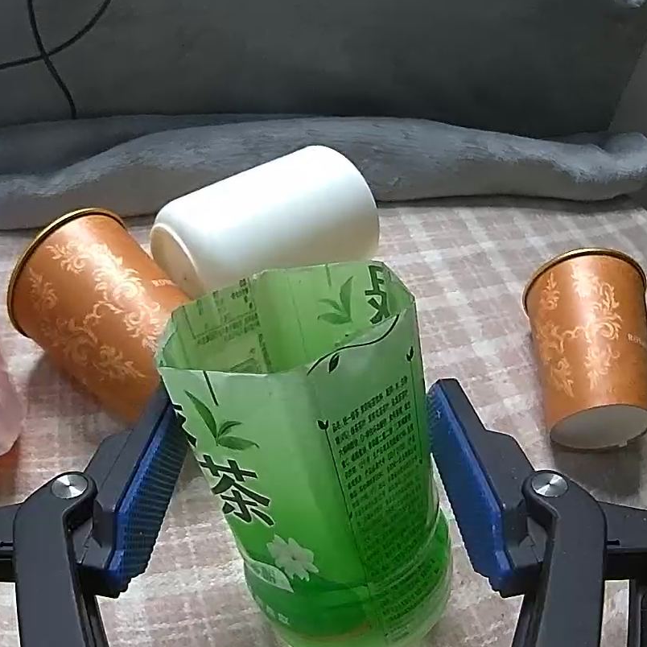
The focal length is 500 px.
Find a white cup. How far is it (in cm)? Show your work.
Location: (303, 208)
Opposite edges: (150, 245), (372, 195)
Size in the image = √((372 - 150)² + (245 - 195)²) = 228 px
True size ≈ 10.8 cm
Distance from the camera = focal length × true size / size in the image = 500 × 10.8 / 228 = 23.7 cm
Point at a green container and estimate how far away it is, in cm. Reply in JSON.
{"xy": [290, 374], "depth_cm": 8.1}
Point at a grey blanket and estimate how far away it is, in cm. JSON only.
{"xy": [129, 163], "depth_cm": 28.2}
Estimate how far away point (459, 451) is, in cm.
9.1
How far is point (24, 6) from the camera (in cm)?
23.6
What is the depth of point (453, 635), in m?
0.141
